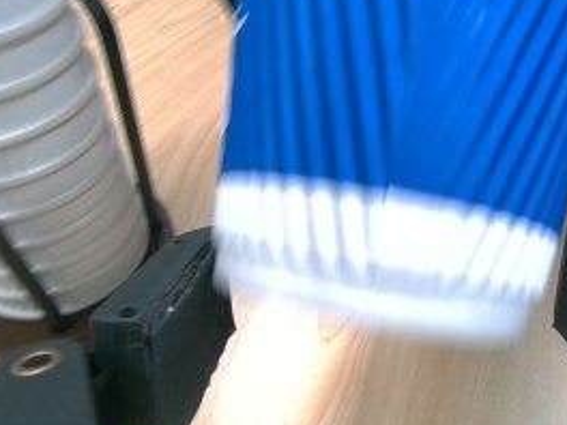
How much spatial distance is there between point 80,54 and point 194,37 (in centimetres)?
26.8

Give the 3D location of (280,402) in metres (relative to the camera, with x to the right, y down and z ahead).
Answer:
(-0.001, 0.081, 0.197)

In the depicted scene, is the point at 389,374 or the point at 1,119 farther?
the point at 389,374

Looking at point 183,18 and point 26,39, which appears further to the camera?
point 183,18

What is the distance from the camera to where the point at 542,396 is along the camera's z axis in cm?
19.5

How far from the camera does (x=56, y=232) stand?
184mm

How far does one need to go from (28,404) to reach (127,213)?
16.1 cm

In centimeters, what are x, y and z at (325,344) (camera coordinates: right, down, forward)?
(2.0, 6.2, 21.6)

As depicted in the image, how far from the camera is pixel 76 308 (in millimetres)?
212

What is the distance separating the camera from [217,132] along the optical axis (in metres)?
0.326

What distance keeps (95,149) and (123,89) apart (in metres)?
0.027

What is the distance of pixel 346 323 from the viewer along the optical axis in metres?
0.224

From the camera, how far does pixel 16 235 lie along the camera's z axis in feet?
0.578

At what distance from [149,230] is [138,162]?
0.042 m

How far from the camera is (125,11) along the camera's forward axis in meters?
0.443

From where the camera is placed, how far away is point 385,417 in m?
0.191

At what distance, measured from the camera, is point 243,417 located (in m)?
0.193

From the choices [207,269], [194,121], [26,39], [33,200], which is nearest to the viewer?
[207,269]

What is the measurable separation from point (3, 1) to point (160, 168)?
167mm

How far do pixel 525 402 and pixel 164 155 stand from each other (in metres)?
0.247

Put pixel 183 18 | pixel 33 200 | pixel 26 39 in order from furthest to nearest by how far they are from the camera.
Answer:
pixel 183 18, pixel 33 200, pixel 26 39

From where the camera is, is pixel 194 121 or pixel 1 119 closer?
pixel 1 119

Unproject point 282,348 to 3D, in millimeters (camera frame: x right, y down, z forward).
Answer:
(0, 63, 214)
